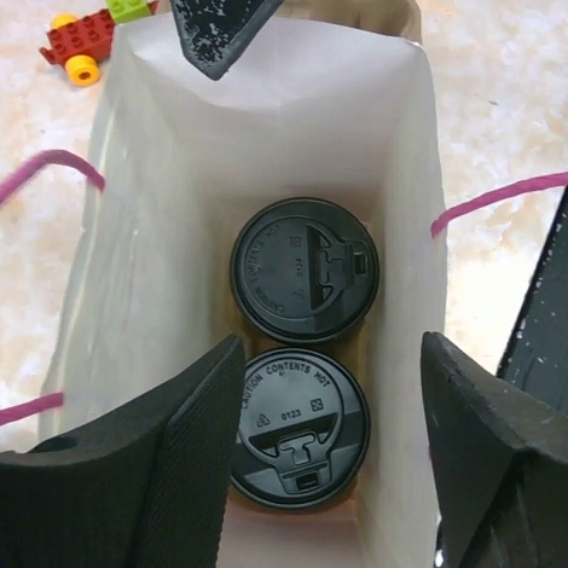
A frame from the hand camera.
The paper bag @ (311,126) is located 0.13m from the end effector's fingertips.
